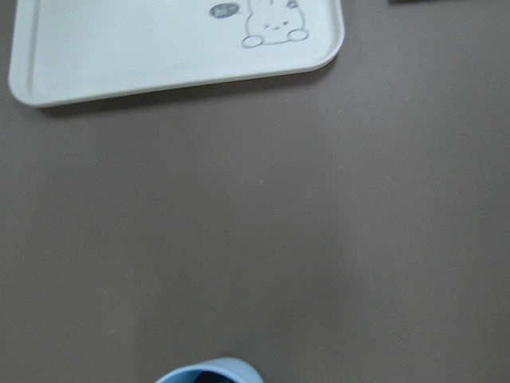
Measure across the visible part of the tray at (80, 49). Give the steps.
True size ≈ 30.9 cm
Opposite edges: (12, 53), (336, 53)
Size in the image = 336 − 12 = 324 px
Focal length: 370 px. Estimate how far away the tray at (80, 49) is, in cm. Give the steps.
Depth = focal length × true size ÷ size in the image = 370 × 30.9 ÷ 324 = 35.3 cm
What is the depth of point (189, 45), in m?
0.341
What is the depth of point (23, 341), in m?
0.294
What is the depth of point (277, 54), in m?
0.329
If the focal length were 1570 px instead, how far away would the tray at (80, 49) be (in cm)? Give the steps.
Depth = focal length × true size ÷ size in the image = 1570 × 30.9 ÷ 324 = 149.7 cm
